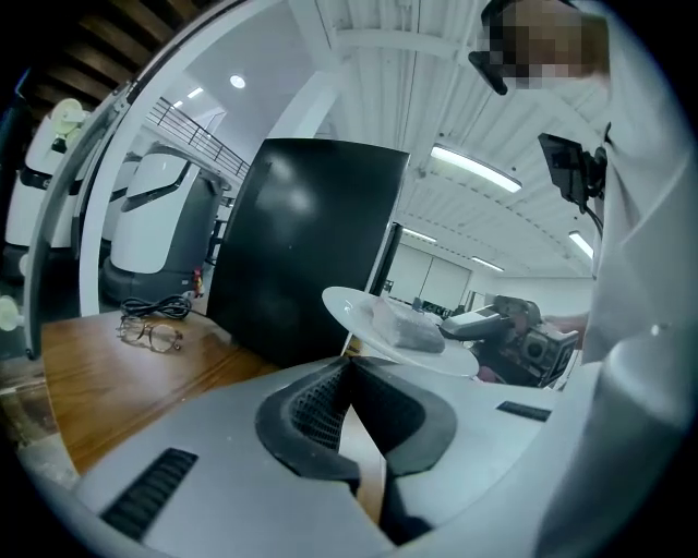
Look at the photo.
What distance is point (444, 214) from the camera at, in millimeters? 3722 mm
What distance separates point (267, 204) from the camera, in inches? 12.2 in
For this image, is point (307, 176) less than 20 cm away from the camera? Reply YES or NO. NO
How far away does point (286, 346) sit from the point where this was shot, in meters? 0.306 m
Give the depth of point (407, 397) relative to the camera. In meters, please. 0.063 m
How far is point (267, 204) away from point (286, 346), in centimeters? 29.6 cm
